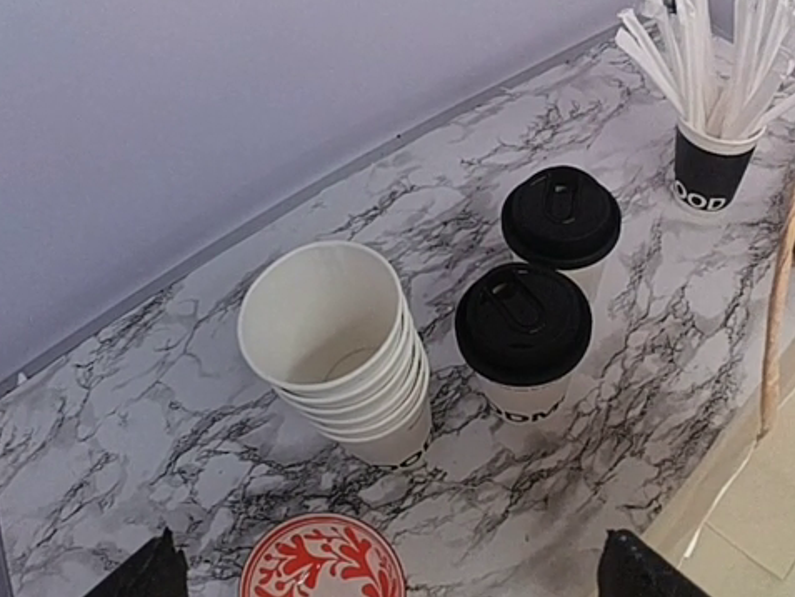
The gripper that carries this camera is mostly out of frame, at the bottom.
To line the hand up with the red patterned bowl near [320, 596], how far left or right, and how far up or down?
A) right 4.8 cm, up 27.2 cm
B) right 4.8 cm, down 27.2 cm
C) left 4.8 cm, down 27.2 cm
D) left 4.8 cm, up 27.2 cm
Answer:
C
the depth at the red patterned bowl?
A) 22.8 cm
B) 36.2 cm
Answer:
B
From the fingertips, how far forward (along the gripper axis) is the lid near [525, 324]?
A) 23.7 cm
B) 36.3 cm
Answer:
A
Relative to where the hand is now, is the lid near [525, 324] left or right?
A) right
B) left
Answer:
A
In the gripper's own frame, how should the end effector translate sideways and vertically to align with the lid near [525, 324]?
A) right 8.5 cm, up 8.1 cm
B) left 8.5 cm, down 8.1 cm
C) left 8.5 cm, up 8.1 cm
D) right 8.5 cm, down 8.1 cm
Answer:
D
